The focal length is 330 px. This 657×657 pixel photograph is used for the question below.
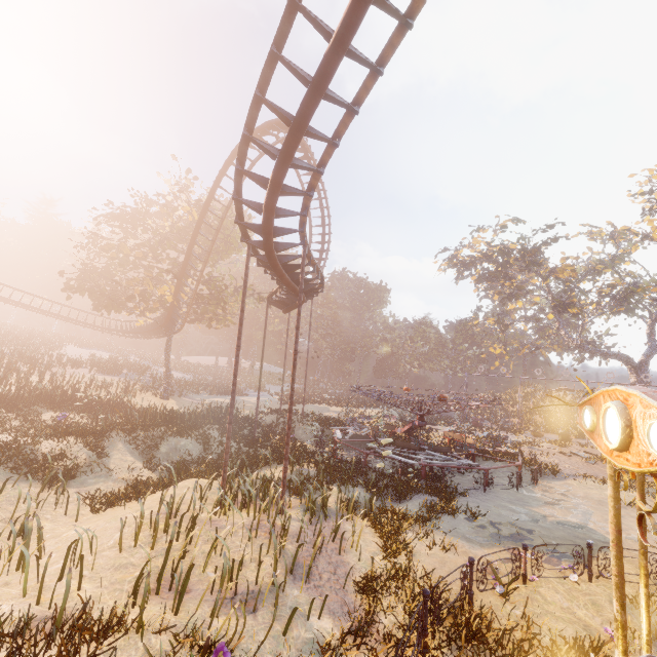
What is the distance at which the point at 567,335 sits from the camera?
43656mm

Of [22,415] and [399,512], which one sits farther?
[22,415]

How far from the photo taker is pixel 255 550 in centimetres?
858

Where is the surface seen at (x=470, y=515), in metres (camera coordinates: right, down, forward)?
(5.50, 7.24, 12.70)

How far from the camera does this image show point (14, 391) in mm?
19203

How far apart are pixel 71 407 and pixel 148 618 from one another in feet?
64.9

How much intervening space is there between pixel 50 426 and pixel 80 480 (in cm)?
608

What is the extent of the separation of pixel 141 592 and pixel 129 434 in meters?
11.9

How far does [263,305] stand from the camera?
77062 mm

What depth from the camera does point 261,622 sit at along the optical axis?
6.29m

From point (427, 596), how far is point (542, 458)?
69.3ft

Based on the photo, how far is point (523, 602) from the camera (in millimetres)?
7930

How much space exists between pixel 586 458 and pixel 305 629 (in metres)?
27.2

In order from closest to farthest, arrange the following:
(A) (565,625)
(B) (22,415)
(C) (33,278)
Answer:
(A) (565,625) < (B) (22,415) < (C) (33,278)

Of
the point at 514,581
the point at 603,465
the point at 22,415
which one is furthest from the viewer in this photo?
the point at 603,465

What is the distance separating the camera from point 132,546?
26.0 feet

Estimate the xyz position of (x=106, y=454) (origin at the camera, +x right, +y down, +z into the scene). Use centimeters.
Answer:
(-969, 548, 1433)

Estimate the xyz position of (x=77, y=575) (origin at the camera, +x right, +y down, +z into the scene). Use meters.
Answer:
(-5.15, 5.06, 6.74)

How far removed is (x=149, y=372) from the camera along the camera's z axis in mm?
44312

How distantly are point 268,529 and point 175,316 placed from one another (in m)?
23.8

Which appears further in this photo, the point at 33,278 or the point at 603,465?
the point at 33,278

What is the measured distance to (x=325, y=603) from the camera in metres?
7.26

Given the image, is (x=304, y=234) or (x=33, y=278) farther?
(x=33, y=278)
